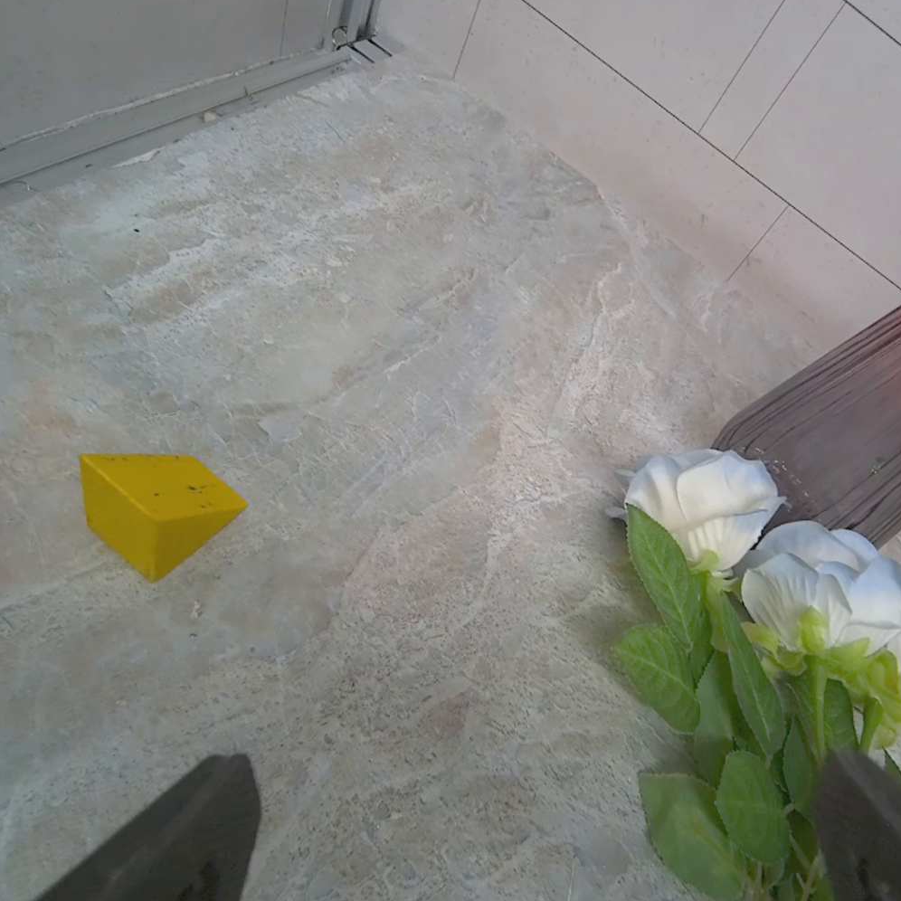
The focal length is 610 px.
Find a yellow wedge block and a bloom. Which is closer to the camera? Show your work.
Yellow wedge block: at (162, 506), depth ~ 18.1 cm
Bloom: at (711, 495), depth ~ 26.9 cm
Compare the depths: 18.1 < 26.9
Closer to the camera: yellow wedge block
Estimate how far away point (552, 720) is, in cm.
23.4
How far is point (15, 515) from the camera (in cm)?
19.3
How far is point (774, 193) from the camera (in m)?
0.505
